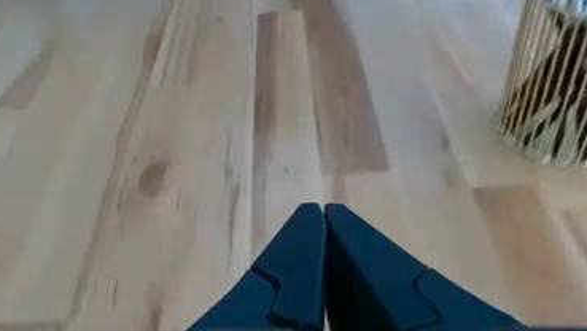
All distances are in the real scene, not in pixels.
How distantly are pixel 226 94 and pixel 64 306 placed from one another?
194mm

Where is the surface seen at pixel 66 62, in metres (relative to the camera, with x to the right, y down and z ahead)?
(-0.203, -0.091, 0.449)

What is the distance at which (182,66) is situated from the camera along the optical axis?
0.433 m

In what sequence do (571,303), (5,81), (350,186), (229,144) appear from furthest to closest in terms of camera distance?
(5,81)
(229,144)
(350,186)
(571,303)

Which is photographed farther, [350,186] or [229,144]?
[229,144]

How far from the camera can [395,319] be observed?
2.50 inches

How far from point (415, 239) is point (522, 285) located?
57 millimetres

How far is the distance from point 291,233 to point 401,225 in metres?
0.217

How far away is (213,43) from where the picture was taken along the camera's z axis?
0.457 metres

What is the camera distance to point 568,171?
0.320 meters

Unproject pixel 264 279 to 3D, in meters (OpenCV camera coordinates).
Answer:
(-0.004, 0.016, 0.072)

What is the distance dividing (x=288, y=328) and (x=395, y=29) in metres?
0.431

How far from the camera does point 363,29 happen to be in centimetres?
46.0

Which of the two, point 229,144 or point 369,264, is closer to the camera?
point 369,264

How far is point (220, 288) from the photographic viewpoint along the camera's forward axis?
273mm

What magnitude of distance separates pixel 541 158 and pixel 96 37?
39.4 centimetres

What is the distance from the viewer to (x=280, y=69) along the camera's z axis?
1.379 feet

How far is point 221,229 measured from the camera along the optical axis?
0.302 metres

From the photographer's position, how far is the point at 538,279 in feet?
0.874

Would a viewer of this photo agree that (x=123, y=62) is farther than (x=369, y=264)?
Yes

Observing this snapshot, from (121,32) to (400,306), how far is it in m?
0.475

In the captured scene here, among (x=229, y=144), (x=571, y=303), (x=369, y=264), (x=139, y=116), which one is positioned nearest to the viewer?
(x=369, y=264)

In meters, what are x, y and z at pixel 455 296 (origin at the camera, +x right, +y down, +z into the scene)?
(0.021, 0.017, 0.069)
